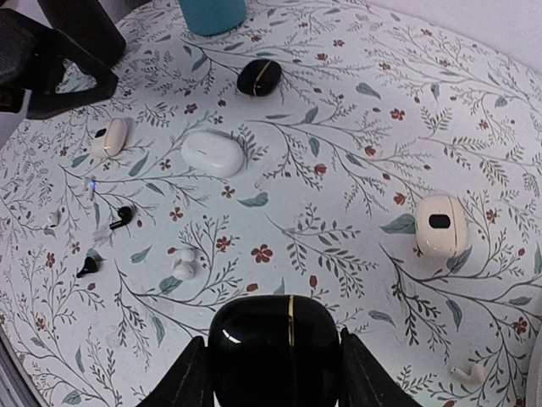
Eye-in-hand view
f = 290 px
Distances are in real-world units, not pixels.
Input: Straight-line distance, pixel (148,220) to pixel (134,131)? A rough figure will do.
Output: 0.13 m
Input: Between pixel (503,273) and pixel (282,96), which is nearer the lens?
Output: Pixel (503,273)
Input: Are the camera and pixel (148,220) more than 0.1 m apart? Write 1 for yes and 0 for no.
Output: 1
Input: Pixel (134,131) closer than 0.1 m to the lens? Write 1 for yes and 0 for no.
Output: 0
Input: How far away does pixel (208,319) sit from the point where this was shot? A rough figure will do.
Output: 0.22 m
